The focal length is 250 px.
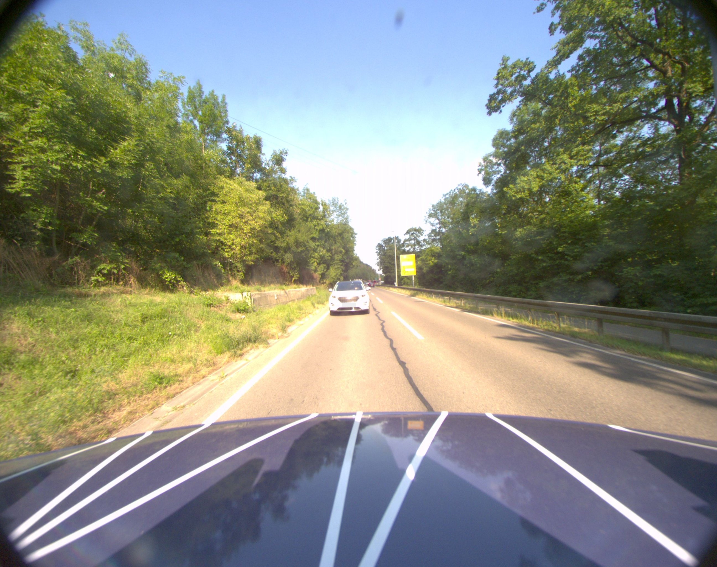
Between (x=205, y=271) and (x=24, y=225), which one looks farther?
(x=205, y=271)

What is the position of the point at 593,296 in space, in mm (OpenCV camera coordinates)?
(9221, 389, 9951)

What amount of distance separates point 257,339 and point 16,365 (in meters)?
3.70

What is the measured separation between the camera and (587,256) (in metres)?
10.0

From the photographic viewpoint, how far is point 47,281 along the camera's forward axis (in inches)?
261

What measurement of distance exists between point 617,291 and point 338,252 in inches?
1483

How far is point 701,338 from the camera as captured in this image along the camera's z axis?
4305 mm

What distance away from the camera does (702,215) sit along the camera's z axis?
8.58 meters

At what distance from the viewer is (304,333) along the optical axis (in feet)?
28.3

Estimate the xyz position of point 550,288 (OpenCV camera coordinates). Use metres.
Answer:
(9.56, 0.13, 12.65)

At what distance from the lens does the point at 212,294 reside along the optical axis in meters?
11.1

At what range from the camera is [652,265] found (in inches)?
395

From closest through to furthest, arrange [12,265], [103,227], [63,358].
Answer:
[63,358], [12,265], [103,227]

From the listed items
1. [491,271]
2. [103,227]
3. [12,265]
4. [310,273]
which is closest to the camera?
[12,265]

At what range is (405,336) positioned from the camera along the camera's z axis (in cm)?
744

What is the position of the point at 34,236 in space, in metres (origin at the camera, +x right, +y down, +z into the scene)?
(-8.41, -1.28, 6.51)

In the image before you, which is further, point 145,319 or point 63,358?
point 145,319

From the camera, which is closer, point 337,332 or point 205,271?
point 337,332

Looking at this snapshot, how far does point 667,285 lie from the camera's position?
776 centimetres

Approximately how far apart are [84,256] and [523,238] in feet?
57.3

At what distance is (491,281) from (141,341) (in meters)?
19.4

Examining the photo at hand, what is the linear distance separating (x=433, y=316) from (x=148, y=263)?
11505mm

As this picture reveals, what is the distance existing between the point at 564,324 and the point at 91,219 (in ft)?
53.3
